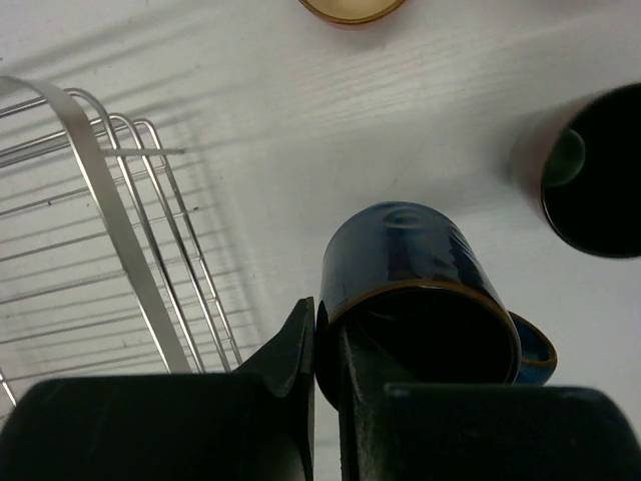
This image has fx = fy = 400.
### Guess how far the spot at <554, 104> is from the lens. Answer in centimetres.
approximately 21.9 cm

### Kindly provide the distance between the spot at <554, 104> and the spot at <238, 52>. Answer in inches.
approximately 7.2 in

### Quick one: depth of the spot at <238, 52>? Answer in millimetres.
approximately 231 mm

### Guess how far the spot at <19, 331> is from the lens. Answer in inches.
approximately 12.4 in

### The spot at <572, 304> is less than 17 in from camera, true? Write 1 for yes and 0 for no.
1

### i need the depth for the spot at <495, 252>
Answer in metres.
approximately 0.249 m

